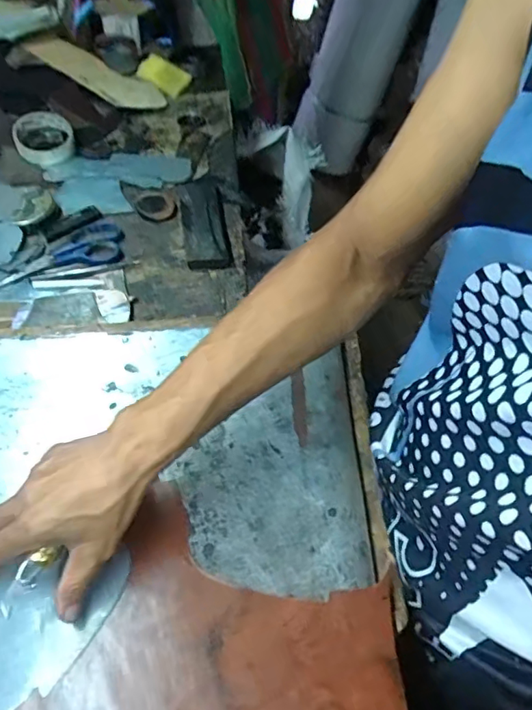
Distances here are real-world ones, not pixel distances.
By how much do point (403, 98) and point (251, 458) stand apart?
189.9 centimetres

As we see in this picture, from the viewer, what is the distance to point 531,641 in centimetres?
28.9

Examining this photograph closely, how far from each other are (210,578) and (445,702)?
0.237 metres

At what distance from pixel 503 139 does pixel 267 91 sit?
1.004 m

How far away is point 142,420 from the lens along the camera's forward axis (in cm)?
38.3

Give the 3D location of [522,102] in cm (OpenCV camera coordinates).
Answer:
(11.3, -11.1, 23.3)

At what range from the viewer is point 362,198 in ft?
1.196

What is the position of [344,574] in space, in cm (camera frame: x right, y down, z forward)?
(6.4, 17.7, 42.9)

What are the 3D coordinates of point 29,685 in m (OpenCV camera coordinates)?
(-0.170, 0.237, 0.380)

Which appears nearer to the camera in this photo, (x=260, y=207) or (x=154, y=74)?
(x=154, y=74)

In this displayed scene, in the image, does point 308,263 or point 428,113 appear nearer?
point 428,113

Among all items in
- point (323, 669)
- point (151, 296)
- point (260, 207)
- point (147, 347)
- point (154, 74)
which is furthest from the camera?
point (260, 207)

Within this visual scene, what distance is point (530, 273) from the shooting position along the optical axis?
240 millimetres

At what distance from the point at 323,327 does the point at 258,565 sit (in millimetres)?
202

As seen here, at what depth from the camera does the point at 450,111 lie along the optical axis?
0.970ft

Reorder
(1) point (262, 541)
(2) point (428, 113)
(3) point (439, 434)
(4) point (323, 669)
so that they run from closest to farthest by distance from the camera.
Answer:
(2) point (428, 113)
(3) point (439, 434)
(4) point (323, 669)
(1) point (262, 541)

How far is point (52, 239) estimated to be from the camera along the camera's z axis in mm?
671

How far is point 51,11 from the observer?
0.868 metres

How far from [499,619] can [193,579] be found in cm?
23.1

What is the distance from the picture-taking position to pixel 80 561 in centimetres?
38.2

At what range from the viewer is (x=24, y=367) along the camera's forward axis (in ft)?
1.770

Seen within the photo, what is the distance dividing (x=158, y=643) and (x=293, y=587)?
0.363ft

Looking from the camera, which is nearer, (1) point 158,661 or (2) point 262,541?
(1) point 158,661
